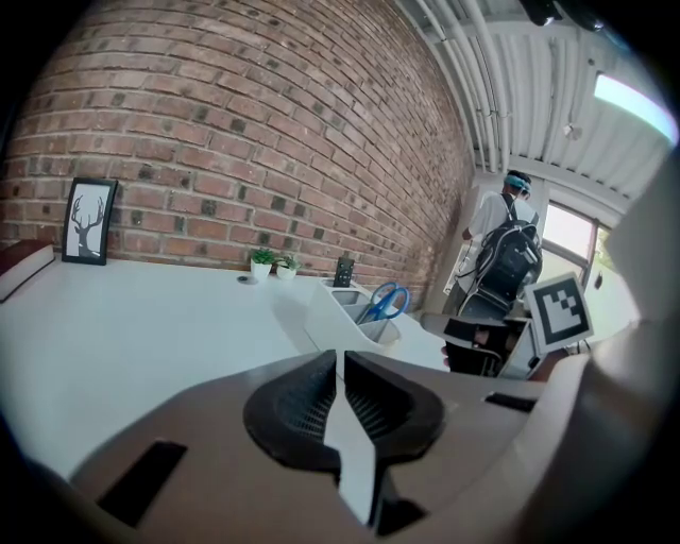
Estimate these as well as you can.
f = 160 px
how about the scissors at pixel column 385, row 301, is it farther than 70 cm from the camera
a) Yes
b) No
b) No
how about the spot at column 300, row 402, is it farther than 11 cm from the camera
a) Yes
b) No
b) No
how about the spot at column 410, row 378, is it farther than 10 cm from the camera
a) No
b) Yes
a) No
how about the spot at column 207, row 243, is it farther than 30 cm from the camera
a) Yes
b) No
a) Yes
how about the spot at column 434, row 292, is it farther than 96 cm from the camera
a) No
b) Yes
b) Yes
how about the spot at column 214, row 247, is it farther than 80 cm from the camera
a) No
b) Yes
a) No
